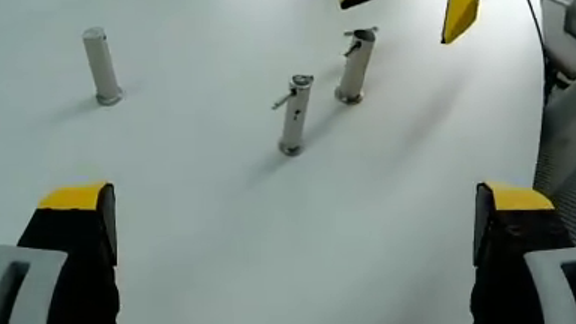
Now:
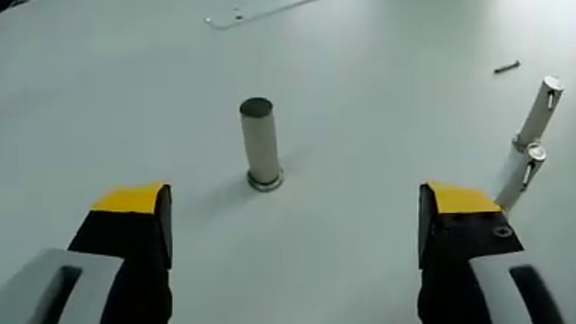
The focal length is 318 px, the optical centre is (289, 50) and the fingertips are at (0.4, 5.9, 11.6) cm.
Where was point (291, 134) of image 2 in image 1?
[142, 71]
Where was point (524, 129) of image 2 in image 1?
[343, 81]
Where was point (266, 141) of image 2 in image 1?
[102, 62]
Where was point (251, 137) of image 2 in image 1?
[91, 58]
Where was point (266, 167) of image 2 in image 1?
[106, 85]
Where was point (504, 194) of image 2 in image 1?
[308, 135]
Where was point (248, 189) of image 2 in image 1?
[94, 105]
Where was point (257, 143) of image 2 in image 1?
[96, 63]
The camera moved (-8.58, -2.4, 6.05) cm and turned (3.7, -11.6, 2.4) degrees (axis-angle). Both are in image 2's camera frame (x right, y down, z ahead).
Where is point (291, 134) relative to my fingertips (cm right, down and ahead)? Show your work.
In image 1: (142, 71)
Lens distortion: too large to triangulate
Depth ≈ 24.8 cm
Right of the camera ≈ 0.2 cm
Down from the camera ≈ 6.7 cm
From the fingertips = (right, down, depth) - fingertips = (0.2, 6.7, 24.8) - (0.4, 5.9, 11.6) = (-0.2, 0.8, 13.2) cm
Would closing now pinch that exact spot? no
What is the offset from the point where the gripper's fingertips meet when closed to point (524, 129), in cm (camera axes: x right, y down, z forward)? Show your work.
In image 1: (343, 81)
Lens distortion: too large to triangulate
Depth ≈ 20.0 cm
Right of the camera ≈ 19.0 cm
Down from the camera ≈ 6.5 cm
From the fingertips = (right, down, depth) - fingertips = (19.0, 6.5, 20.0) - (0.4, 5.9, 11.6) = (18.6, 0.6, 8.4) cm
Would closing now pinch that exact spot? no
